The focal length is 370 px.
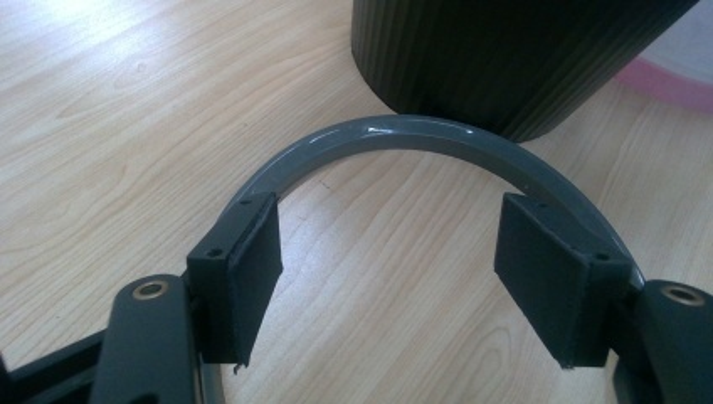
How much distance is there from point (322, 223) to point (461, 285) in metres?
0.091

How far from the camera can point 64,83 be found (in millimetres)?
248

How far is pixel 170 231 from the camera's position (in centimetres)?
21.0

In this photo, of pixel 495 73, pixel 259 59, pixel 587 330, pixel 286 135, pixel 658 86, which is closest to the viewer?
pixel 587 330

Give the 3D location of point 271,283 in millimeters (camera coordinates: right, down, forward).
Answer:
(-22, 22, 96)

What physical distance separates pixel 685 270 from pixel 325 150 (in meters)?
0.251

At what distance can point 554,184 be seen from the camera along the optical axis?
9.32 inches

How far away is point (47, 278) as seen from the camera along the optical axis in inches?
7.51

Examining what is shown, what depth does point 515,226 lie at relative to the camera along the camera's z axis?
9.5 cm

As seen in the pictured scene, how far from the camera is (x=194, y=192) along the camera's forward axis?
0.732 ft

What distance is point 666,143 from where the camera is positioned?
290mm

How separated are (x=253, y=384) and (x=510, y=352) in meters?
0.139

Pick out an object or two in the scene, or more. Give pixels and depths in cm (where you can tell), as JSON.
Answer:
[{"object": "bucket", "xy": [505, 58], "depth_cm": 20.0}, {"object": "ring", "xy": [404, 133]}]

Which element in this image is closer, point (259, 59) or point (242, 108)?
point (242, 108)

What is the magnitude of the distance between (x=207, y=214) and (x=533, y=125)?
22.3 cm

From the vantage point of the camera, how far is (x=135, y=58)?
0.872 ft

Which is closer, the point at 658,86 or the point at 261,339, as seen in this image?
the point at 261,339

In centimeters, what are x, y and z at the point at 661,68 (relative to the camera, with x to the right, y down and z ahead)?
(24.9, -10.9, 29.6)
